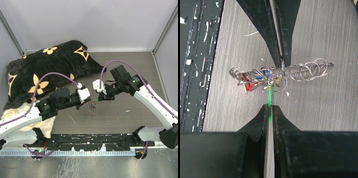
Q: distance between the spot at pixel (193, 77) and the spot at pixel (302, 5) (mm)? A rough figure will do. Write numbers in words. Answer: three hundred twenty-nine millimetres
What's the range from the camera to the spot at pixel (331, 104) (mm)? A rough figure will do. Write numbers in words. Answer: three hundred seventy-two millimetres
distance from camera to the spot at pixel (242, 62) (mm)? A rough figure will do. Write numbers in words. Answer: three hundred sixty-one millimetres
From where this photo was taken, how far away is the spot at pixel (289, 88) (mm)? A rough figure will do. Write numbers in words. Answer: three hundred sixty-six millimetres
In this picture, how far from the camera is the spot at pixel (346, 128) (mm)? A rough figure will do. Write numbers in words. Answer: three hundred seventy-three millimetres
